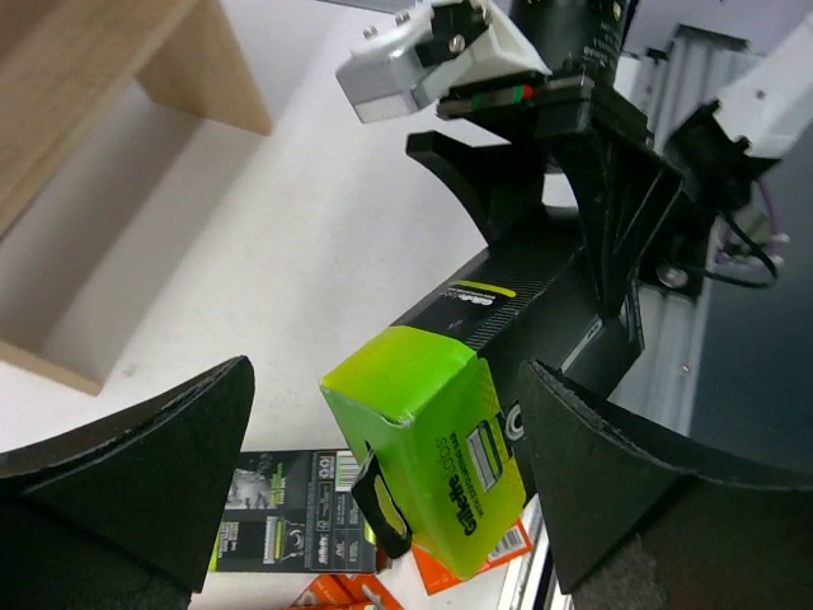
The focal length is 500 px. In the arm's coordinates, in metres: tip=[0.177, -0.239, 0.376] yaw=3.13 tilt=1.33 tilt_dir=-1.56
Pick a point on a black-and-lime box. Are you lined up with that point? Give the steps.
Black-and-lime box: pixel (292, 515)
Where the gripper would land if lowered straight down: (398, 400)
Gap right in the picture ≈ -0.112 m
Gap up in the picture ≈ -0.026 m
Picture right, in the arm's axes = (cos(yaw), sin(yaw)) = (cos(3.13), sin(3.13)) = (-1.000, 0.012)
Picture up, in the arm's axes = (-sin(yaw), cos(yaw)) = (-0.012, -1.000)
Move = gap right × picture right + gap up × picture up = -0.112 × (-1.000, 0.012) + (-0.026) × (-0.012, -1.000) = (0.112, 0.025) m
New position = tip + move = (0.177, -0.239) + (0.112, 0.025) = (0.289, -0.214) m
Distance to move = √(0.112² + 0.025²) = 0.115 m
Lined up (within 0.02 m)? 0.115 ≥ 0.02, so no
